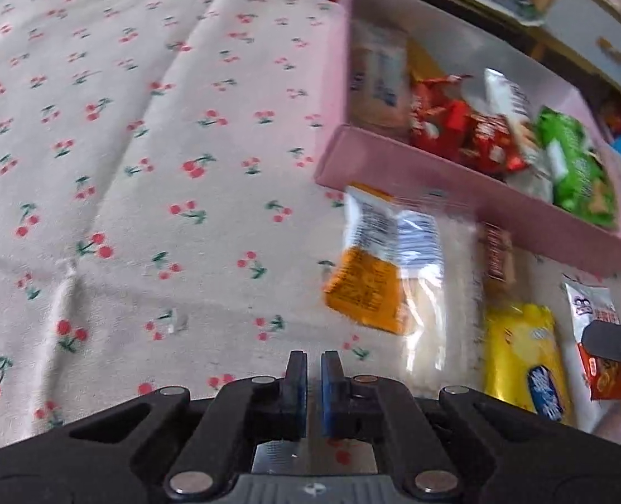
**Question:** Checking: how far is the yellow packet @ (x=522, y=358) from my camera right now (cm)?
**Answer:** approximately 18.7 centimetres

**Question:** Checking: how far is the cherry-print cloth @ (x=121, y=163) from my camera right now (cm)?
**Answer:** approximately 19.5 centimetres

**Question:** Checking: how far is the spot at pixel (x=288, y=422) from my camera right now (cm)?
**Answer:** approximately 9.2 centimetres

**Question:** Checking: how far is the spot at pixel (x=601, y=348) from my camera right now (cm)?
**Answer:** approximately 16.0 centimetres

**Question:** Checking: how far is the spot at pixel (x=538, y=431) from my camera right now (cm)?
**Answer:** approximately 7.0 centimetres

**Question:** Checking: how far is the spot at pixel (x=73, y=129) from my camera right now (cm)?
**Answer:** approximately 19.7 centimetres

